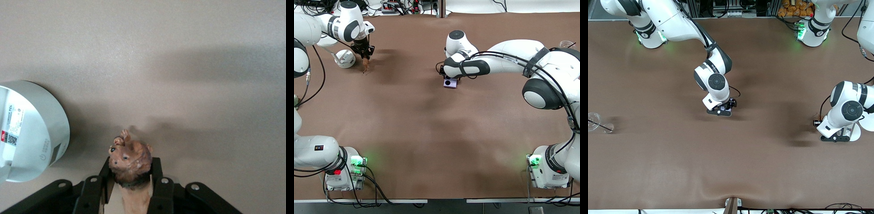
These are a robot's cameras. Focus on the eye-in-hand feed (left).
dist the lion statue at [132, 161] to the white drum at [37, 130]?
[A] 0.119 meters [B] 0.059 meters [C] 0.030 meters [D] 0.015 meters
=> A
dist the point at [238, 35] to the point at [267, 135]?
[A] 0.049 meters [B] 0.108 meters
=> B
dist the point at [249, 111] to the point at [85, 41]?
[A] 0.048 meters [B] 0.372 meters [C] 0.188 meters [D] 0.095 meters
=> C
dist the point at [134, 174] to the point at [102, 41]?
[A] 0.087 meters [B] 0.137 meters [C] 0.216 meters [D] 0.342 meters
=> B
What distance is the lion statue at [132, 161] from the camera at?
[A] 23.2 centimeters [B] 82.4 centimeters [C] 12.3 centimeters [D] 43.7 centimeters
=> C
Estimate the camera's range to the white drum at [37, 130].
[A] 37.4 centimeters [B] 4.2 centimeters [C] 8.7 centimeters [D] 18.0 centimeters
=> D
